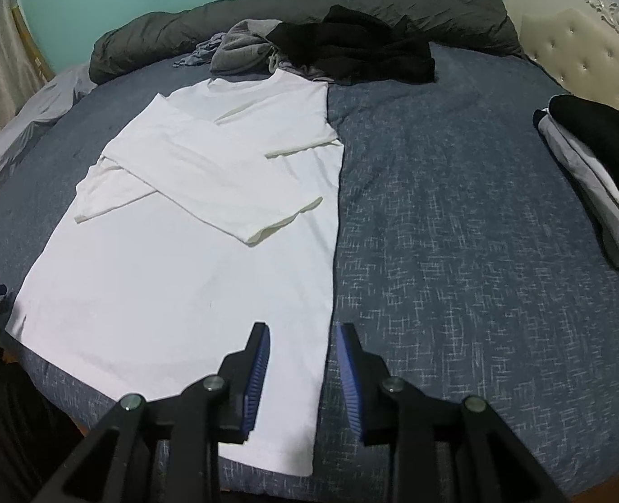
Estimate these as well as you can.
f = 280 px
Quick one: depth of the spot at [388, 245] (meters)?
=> 0.268 m
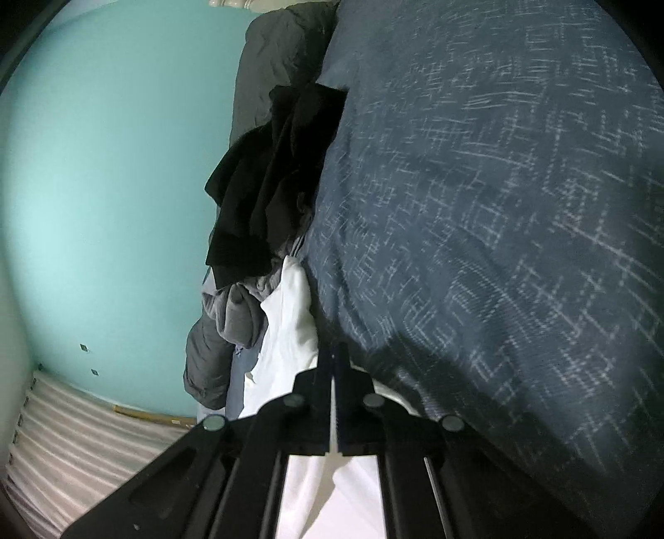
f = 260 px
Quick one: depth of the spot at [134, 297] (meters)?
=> 1.097 m
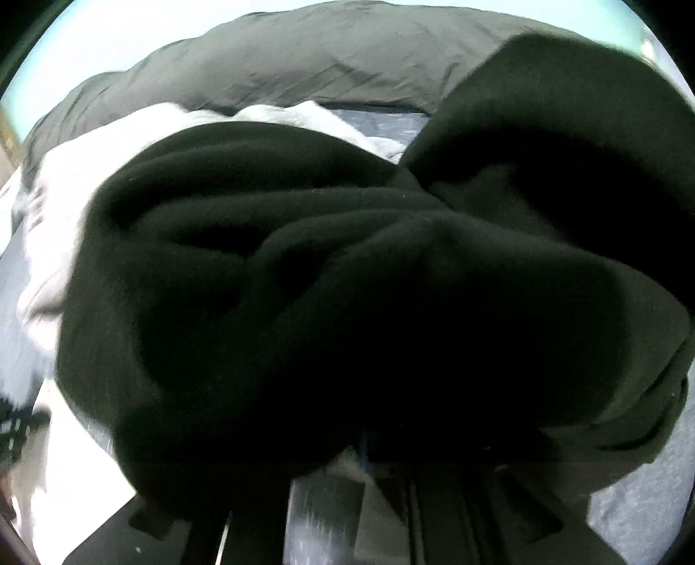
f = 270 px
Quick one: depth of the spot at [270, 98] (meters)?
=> 0.312 m
